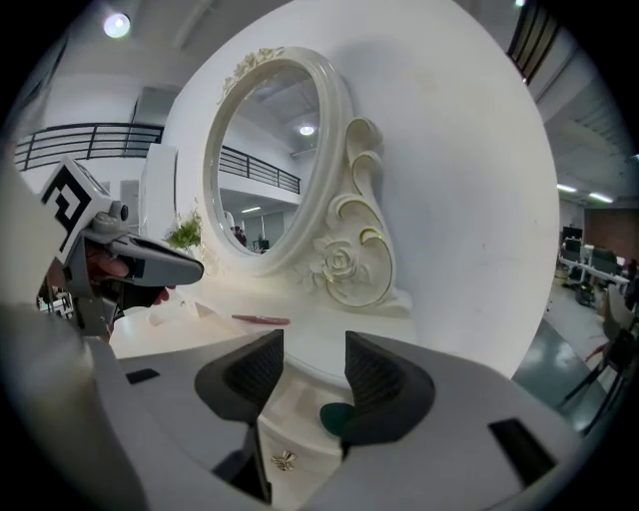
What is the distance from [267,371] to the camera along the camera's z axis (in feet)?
0.255

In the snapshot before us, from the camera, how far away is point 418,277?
0.203m

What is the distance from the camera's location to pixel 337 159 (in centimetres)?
21.1

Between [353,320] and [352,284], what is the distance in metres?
0.062

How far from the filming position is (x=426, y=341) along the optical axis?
8.18 inches

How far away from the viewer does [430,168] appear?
0.167m

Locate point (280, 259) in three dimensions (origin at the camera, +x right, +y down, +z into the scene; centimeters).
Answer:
(-7.5, 0.5, 30.3)

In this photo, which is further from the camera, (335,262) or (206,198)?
(206,198)

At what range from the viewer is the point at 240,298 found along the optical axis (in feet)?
1.144

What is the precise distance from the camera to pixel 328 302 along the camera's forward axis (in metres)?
0.278

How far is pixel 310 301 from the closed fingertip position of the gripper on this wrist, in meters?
0.197

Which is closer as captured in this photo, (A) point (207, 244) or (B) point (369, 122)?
(B) point (369, 122)

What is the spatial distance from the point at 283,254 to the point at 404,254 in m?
0.218

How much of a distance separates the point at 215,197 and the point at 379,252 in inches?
22.03

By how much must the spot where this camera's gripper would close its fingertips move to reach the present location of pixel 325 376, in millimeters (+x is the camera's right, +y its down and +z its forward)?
(17, 79, 35)

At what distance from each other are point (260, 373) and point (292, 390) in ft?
0.587

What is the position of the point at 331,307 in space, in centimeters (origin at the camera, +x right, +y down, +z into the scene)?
(2.9, 9.5, 27.6)

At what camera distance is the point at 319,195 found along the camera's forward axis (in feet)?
0.775

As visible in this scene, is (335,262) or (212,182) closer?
(335,262)

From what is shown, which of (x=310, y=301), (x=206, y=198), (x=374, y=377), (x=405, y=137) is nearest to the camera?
(x=374, y=377)

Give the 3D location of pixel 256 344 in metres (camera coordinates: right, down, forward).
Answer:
(-0.035, 0.050, 0.076)

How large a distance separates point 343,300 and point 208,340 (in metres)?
0.347

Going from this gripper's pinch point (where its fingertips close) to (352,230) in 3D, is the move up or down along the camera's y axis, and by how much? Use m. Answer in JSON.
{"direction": "up", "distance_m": 0.098}

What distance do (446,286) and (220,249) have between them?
21.84 inches

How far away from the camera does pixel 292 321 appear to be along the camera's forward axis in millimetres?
248

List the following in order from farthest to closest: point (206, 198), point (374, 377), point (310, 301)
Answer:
point (206, 198)
point (310, 301)
point (374, 377)

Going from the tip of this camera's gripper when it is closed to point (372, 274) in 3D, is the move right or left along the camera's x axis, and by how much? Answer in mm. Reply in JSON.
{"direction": "right", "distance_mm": 95}
